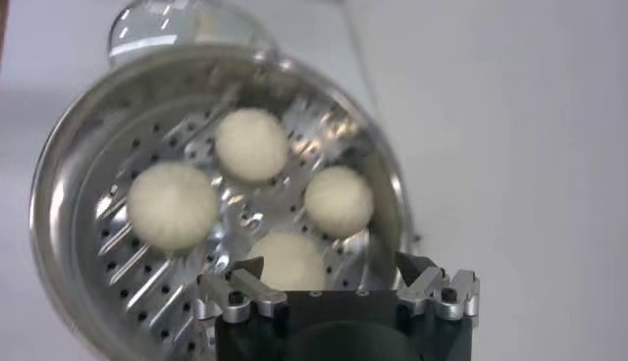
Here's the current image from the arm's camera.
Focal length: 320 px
Under 20 cm from the camera, point column 234, row 74? Answer: No.
depth from camera for point column 317, row 157 Answer: 37.5 cm.
Taking depth into account, what's the distance between point column 367, row 60 and point column 574, row 131? Answer: 43.9 cm.
